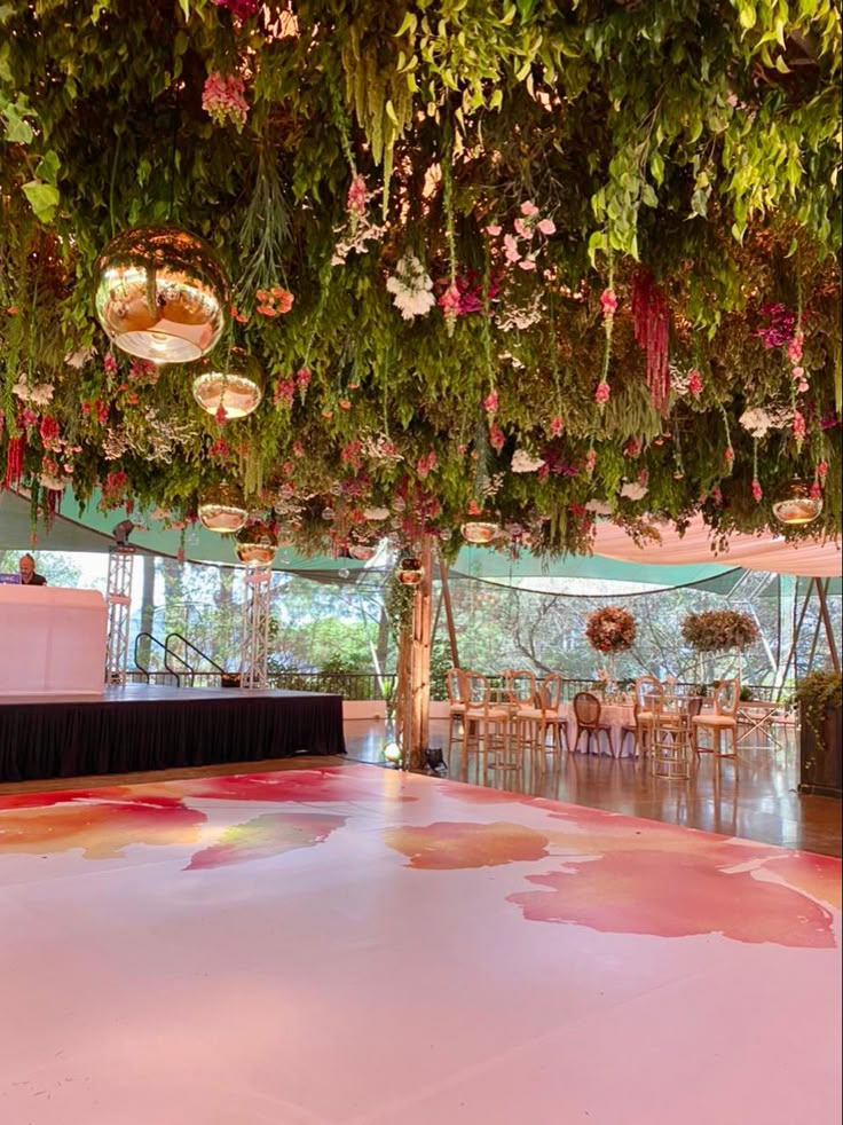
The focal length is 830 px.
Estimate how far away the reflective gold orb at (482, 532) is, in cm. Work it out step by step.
Opposite edges: (461, 533), (499, 533)
Real size ≈ 31.7 cm
Size in the image = 499 - 461 = 38 px
Distance = focal length × real size / size in the image = 830 × 31.7 / 38 = 692.4 cm
